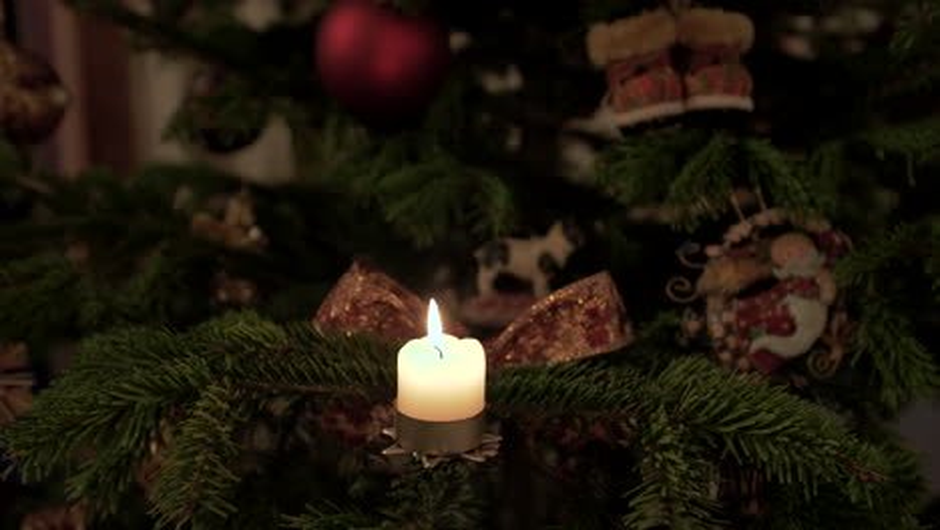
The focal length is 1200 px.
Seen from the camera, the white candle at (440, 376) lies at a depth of 49.2 centimetres.
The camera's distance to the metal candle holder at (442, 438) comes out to 49.2 centimetres.
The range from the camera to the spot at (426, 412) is 49.3 centimetres.
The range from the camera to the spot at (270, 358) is 52.0 centimetres.
